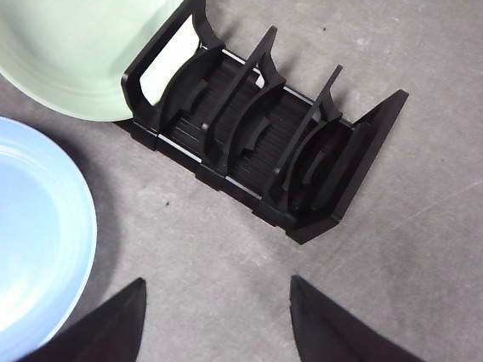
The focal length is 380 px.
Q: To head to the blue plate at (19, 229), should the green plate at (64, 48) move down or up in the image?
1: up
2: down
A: 2
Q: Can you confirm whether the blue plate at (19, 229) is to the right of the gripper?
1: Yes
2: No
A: 2
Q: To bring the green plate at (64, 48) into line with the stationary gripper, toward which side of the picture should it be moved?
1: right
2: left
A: 1
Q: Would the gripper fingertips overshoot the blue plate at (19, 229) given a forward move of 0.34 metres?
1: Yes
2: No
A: 1
